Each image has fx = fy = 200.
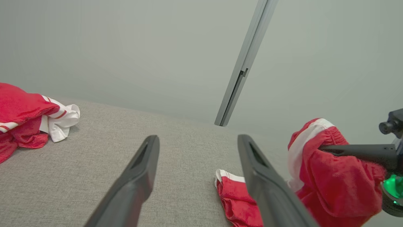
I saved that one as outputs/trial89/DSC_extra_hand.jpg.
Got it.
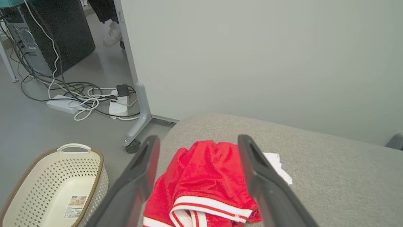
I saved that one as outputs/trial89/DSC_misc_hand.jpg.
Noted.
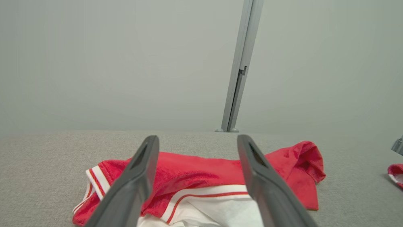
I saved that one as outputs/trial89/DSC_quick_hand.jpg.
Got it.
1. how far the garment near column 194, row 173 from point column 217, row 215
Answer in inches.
Point column 217, row 215 lies at a distance from the garment near column 194, row 173 of about 2.2in.
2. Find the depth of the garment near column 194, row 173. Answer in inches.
In this image, the depth of the garment near column 194, row 173 is roughly 8.9in.
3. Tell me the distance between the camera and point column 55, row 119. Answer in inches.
In this image, the depth of point column 55, row 119 is roughly 25.3in.
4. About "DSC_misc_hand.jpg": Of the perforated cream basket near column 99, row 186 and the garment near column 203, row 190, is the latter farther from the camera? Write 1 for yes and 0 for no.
0
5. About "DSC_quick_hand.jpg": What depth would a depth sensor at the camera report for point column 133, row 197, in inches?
Measured from the camera, point column 133, row 197 is 2.8in away.
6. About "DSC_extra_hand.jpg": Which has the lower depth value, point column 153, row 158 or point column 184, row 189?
Comparing point column 153, row 158 and point column 184, row 189, the smaller distance from the camera belongs to point column 153, row 158.
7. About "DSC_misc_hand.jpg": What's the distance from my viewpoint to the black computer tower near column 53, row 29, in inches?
The range from the camera to the black computer tower near column 53, row 29 is 46.2in.
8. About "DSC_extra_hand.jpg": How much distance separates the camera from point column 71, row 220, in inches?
The distance between the lens and point column 71, row 220 is 7.8in.
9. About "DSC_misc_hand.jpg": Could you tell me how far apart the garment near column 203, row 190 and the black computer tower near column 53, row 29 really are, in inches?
The garment near column 203, row 190 and the black computer tower near column 53, row 29 are 56.1in apart.
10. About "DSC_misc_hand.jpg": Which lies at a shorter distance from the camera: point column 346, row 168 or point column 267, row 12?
Weighing point column 346, row 168 against point column 267, row 12 for camera distance, the nearer is point column 346, row 168.
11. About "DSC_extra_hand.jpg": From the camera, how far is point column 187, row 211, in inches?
From the lens, point column 187, row 211 is about 9.8in away.
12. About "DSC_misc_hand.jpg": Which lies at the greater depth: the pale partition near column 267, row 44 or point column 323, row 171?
Ranking the pale partition near column 267, row 44 and point column 323, row 171 by depth, the farther comes out as the pale partition near column 267, row 44.
